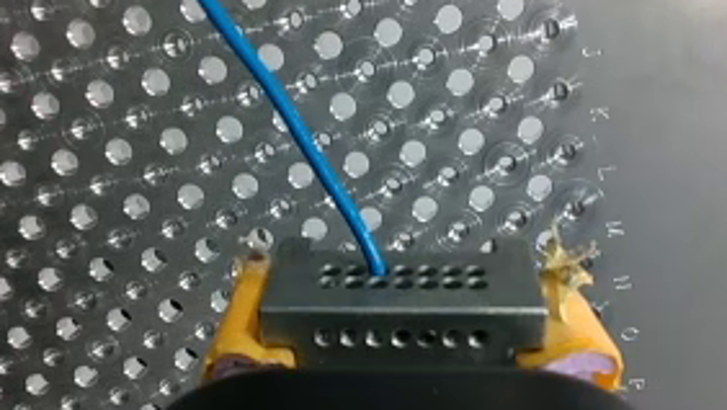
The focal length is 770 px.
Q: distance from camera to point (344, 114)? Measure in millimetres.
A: Roughly 294 mm.
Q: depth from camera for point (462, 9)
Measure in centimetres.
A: Close to 28 cm.
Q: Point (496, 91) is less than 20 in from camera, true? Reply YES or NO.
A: YES
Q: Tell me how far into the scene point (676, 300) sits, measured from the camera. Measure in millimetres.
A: Approximately 297 mm.
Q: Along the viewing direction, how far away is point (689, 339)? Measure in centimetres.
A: Roughly 30 cm.
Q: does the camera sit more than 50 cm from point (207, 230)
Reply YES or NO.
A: NO
